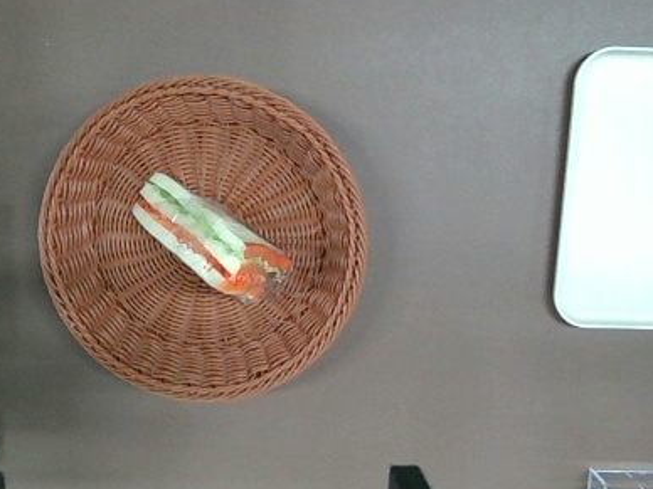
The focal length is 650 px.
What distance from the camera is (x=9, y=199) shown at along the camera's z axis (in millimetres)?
615

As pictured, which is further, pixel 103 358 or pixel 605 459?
pixel 605 459

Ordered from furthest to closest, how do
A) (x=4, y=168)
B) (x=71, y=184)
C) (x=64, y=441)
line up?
(x=64, y=441), (x=4, y=168), (x=71, y=184)

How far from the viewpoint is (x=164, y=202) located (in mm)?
571

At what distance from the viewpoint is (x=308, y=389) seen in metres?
0.66

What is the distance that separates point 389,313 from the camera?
64.9cm

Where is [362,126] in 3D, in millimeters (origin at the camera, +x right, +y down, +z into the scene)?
(33, -111, 621)

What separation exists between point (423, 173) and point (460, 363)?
0.638 feet

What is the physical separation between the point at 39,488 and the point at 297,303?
1.118ft

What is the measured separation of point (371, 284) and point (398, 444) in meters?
0.17

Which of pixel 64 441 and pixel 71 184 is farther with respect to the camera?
pixel 64 441

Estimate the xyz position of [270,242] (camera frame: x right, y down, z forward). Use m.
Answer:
(-0.054, -0.001, 0.618)

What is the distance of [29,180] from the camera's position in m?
0.61

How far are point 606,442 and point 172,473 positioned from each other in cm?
45.0

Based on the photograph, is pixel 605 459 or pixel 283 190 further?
pixel 605 459

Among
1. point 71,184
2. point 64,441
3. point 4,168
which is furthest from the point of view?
point 64,441

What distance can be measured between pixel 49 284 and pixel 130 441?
195 mm

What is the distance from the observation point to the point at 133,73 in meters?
0.60

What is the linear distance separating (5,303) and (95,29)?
0.921 ft

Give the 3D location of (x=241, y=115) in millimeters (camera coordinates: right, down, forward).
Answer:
(-77, -116, 584)

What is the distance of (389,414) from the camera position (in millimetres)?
666

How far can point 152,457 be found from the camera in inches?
26.08

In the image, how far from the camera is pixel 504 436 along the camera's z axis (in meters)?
0.68
